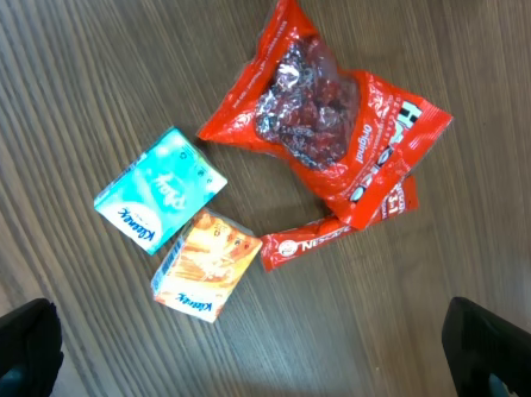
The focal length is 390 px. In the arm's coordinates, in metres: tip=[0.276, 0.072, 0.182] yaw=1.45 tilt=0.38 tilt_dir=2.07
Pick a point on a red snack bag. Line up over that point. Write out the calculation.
Red snack bag: at (318, 115)
Spot straight below the gripper: (170, 176)
Offset right in the image ≈ 0.096 m
Offset up in the image ≈ 0.039 m
Image right, in the arm's axes = (cos(yaw), sin(yaw)) = (cos(1.45), sin(1.45)) = (0.121, 0.993)
Image up, in the arm's axes = (-sin(yaw), cos(yaw)) = (-0.993, 0.121)
Move = offset right · image right + offset up · image up = 0.096 · (0.121, 0.993) + 0.039 · (-0.993, 0.121) = (-0.027, 0.100) m
Target = tip + move = (0.276, 0.072) + (-0.027, 0.100) = (0.249, 0.172) m
Length of the move = √((-0.027)² + 0.100²) = 0.104 m
Already lined up (within 0.02 m)? 0.104 ≥ 0.02, so no
